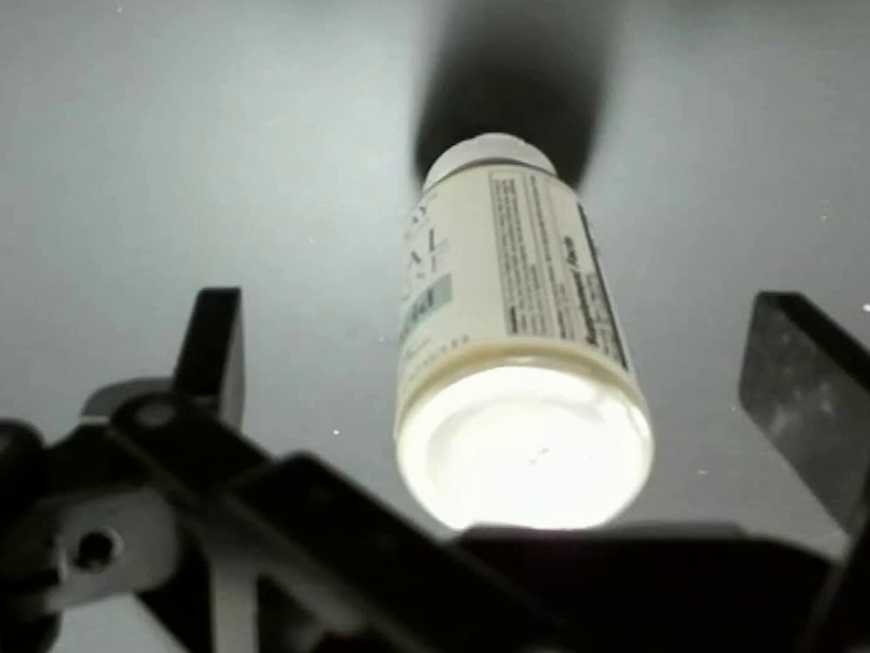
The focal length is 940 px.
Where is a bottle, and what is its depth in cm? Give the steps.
Pixel: (521, 413)
Opposite edges: (401, 331), (620, 331)
Size in the image = 620 - 401 = 219 px
Actual size: about 4.5 cm
Distance from the camera = focal length * actual size / size in the image = 940 * 4.5 / 219 = 19.3 cm
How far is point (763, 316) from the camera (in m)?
0.153
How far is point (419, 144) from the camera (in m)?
0.269
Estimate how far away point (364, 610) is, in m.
0.078
